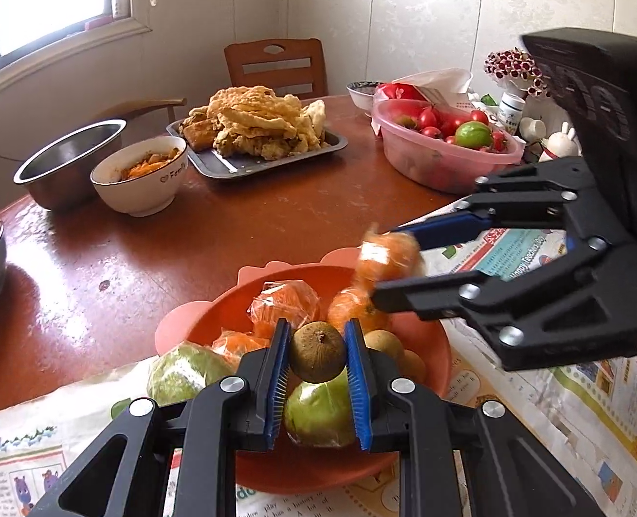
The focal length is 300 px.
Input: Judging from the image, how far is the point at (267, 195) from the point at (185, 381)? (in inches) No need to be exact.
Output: 10 inches
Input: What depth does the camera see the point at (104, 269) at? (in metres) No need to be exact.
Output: 0.23 metres
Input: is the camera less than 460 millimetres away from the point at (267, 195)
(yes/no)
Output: yes
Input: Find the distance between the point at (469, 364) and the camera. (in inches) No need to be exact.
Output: 7 inches
